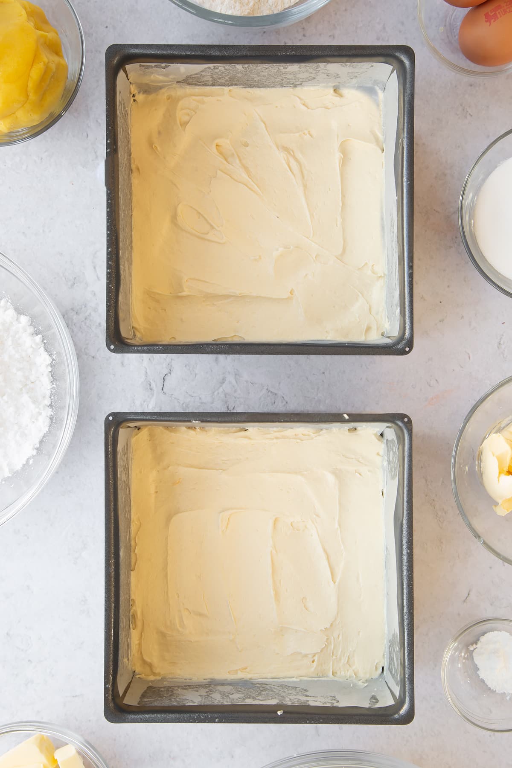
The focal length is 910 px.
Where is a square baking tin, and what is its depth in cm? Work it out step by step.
Pixel: (263, 692)
Endpoints: (106, 618), (411, 586)
Size in pixels = √((411 - 106)² + (618 - 586)²) = 307 px
Actual size ≈ 21.4 cm
Distance = focal length · actual size / size in pixels = 910 · 21.4 / 307 = 63.4 cm
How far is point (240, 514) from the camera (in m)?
0.669
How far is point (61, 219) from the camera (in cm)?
70.1
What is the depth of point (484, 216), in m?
0.679
